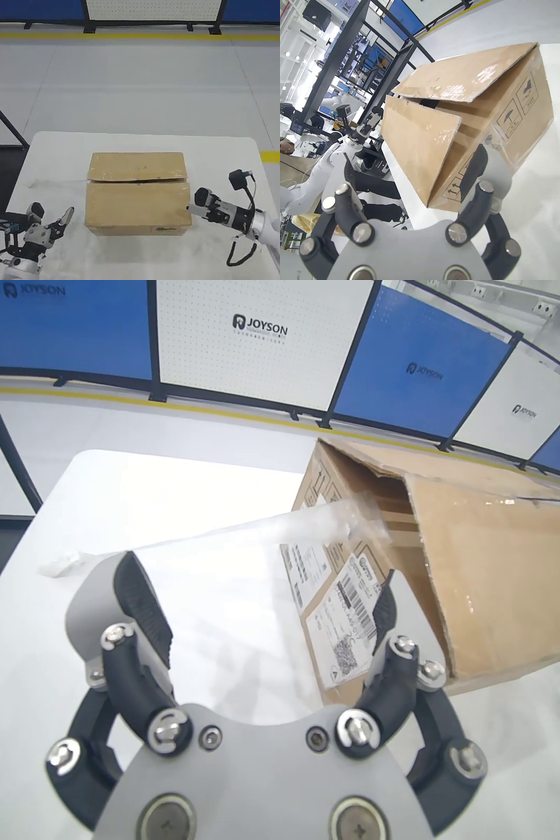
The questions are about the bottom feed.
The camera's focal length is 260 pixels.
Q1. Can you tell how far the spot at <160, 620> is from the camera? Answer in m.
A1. 0.107 m

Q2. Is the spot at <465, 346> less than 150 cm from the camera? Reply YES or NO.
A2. NO

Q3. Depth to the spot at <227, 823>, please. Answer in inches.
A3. 1.8 in

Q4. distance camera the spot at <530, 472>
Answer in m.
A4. 3.222 m

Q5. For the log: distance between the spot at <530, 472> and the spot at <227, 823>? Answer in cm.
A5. 470.6 cm

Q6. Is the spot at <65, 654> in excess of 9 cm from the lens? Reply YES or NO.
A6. YES

